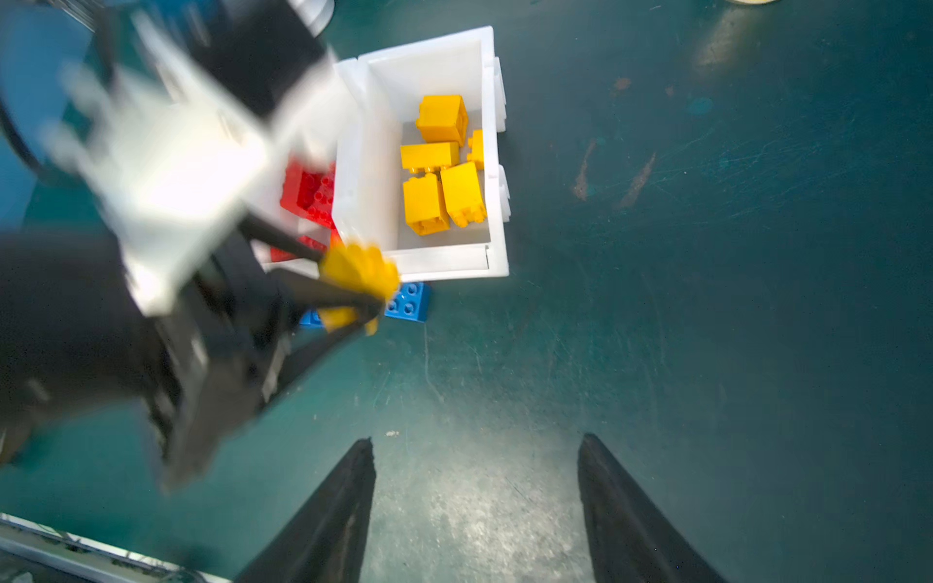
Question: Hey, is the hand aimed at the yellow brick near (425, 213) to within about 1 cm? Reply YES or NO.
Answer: NO

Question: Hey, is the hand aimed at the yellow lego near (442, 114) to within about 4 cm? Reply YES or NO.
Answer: NO

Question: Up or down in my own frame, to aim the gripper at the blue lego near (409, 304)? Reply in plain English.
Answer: The gripper should go down.

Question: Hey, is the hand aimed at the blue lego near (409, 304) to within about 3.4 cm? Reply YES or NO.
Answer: NO

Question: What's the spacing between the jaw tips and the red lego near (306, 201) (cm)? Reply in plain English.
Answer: The red lego near (306, 201) is 31.8 cm away.

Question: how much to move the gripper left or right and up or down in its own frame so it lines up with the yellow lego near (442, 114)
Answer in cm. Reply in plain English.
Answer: It's 2.0 cm left and 7.1 cm up.

